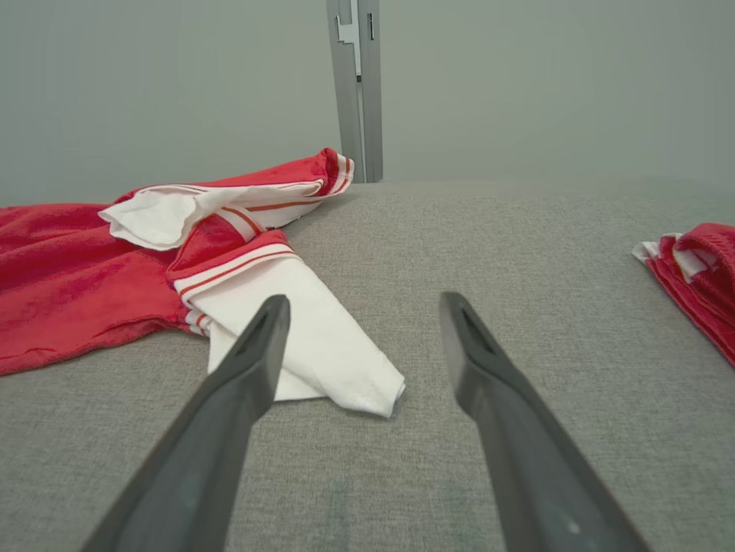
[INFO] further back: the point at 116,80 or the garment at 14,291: the point at 116,80
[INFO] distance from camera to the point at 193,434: 6.5 cm
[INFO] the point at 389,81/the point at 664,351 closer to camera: the point at 664,351
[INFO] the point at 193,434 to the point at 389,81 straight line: 65.9 cm
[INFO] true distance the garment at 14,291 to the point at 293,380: 20.7 cm
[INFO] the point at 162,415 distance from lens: 18.4 cm
